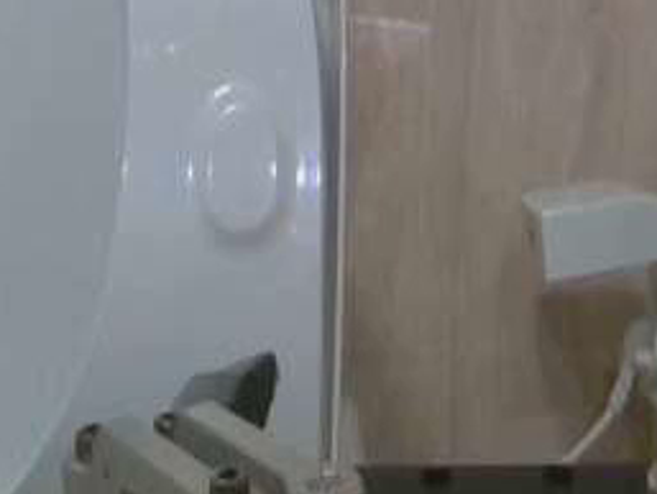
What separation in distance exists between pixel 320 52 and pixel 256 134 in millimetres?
40

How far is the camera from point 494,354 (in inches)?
26.45

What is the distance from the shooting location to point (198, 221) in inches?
12.79

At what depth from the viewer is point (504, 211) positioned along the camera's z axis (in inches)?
26.35

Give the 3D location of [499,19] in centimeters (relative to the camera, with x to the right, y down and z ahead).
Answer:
(14.2, -14.1, 66.5)

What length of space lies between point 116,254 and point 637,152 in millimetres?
476

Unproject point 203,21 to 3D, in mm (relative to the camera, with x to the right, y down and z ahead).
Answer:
(-49, -69, 341)

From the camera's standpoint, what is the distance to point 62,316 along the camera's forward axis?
387 millimetres

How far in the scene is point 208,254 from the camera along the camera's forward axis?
32.2 centimetres

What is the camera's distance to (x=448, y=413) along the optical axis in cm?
67.6

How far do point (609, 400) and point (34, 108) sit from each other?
468 millimetres

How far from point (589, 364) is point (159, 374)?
0.44 meters

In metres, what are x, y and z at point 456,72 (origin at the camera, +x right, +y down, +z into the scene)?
(0.106, -0.107, 0.669)

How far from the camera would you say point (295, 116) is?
329 millimetres

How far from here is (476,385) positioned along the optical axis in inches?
26.58

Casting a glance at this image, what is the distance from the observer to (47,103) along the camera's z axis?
15.73 inches

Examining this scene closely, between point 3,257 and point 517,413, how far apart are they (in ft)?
1.37

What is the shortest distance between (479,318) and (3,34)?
40.0 cm
